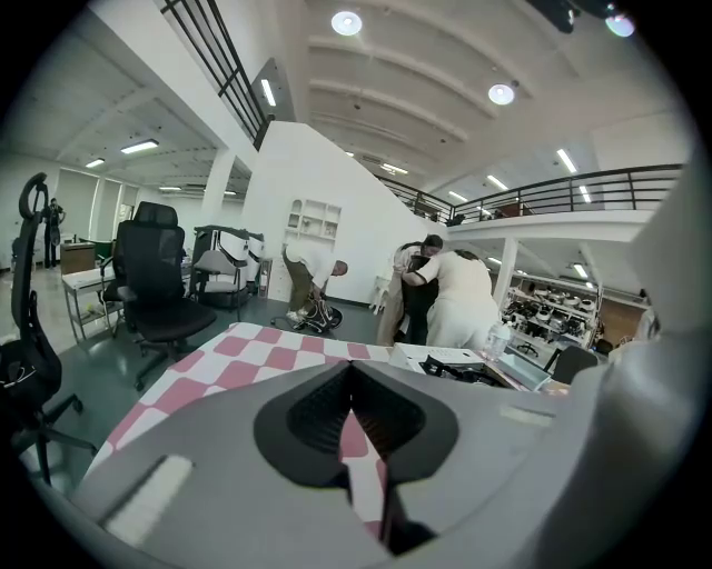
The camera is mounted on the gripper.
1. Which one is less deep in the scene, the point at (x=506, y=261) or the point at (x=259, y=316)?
The point at (x=259, y=316), by the look of it.
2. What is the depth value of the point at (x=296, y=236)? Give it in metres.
Its depth is about 2.99 m.
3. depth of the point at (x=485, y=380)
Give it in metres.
Around 0.27 m.
